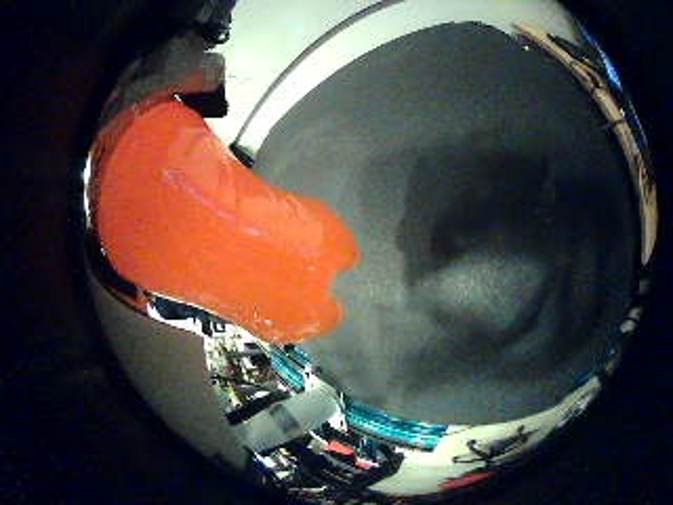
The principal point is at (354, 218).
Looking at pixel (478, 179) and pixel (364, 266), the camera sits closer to pixel (478, 179).
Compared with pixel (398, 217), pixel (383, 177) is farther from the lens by 1.1 inches.
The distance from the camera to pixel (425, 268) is 6.2 inches.
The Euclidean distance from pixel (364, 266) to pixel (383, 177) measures 4.8 inches.
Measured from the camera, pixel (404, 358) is 5.3 inches away.
